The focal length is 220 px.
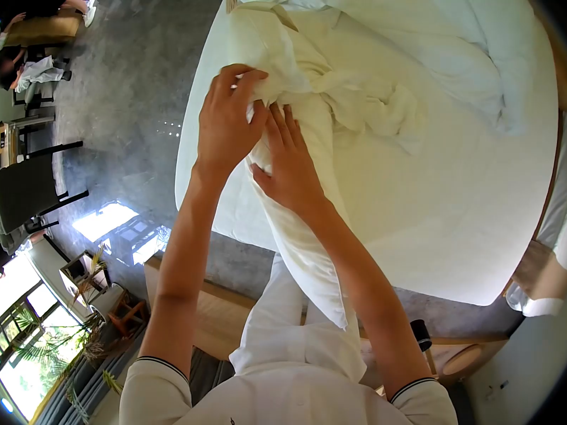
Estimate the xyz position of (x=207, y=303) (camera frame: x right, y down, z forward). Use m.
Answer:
(-0.664, 0.803, 1.708)

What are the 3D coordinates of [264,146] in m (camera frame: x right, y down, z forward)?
(-0.032, -0.110, 0.353)

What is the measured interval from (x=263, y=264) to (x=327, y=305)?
3.675 feet

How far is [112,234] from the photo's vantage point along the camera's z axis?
1.895 metres

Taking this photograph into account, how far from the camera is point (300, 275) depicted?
1.537 ft

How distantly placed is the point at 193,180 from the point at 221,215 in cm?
46.7

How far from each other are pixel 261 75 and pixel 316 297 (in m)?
0.436

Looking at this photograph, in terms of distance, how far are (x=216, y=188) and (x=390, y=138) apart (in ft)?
1.621

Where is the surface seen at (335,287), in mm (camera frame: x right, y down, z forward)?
(105, 150, 409)

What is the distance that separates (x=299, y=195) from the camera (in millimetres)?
346

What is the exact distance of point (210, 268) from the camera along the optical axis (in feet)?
5.512

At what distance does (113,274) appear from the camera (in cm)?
192.4

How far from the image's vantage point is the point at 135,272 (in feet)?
7.272

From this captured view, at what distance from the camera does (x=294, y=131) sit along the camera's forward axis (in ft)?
1.205

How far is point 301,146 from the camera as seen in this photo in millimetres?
369

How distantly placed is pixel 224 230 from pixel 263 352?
453mm

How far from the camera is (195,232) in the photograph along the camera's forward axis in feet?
1.029

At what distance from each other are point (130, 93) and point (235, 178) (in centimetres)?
136.0
